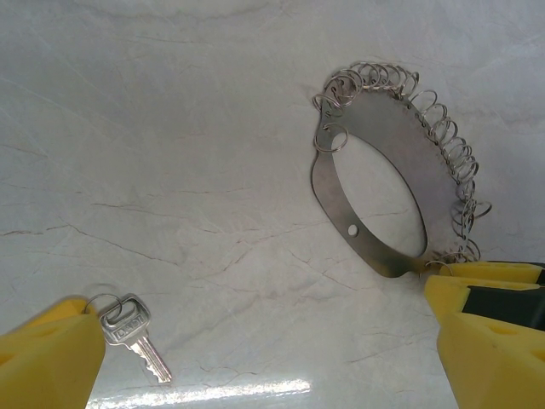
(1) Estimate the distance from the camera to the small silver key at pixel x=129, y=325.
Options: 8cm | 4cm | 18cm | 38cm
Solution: 18cm
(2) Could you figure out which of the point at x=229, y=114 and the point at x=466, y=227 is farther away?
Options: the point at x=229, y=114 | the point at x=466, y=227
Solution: the point at x=466, y=227
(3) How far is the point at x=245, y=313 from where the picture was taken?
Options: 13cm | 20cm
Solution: 20cm
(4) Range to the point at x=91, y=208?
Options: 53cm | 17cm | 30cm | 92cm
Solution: 17cm
